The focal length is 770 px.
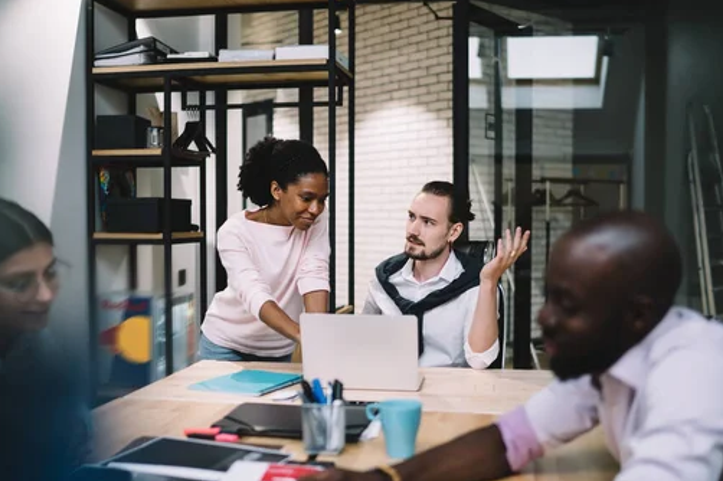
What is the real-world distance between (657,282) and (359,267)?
16.4 feet

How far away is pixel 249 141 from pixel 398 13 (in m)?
1.66

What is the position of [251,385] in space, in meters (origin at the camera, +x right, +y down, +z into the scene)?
(-0.26, 0.34, 1.79)

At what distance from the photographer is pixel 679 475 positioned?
32.9 inches

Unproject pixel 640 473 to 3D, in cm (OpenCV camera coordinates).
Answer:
(30, 25, 85)

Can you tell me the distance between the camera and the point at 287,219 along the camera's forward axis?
2.46 meters

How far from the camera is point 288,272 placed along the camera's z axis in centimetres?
247

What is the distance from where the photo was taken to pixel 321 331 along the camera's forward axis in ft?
5.58

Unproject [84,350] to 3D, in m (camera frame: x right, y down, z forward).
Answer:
(-0.11, 0.04, 0.30)

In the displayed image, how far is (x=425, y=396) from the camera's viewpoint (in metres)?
1.72

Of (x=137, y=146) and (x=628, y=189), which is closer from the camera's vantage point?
(x=137, y=146)

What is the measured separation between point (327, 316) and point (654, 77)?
10.4ft

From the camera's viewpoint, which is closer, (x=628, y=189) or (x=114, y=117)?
(x=114, y=117)

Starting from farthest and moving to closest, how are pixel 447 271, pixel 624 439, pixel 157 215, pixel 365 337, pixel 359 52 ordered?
pixel 359 52 → pixel 157 215 → pixel 447 271 → pixel 365 337 → pixel 624 439

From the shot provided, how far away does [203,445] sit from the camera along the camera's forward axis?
50.2 inches

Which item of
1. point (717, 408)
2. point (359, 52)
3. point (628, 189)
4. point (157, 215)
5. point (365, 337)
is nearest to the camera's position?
point (717, 408)

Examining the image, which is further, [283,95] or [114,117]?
[283,95]

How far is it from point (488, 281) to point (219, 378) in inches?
29.7

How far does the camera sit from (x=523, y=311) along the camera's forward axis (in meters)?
4.23

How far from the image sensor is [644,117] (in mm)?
4189

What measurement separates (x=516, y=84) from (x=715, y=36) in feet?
3.39

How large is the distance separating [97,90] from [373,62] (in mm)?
3028

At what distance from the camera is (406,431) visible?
50.0 inches
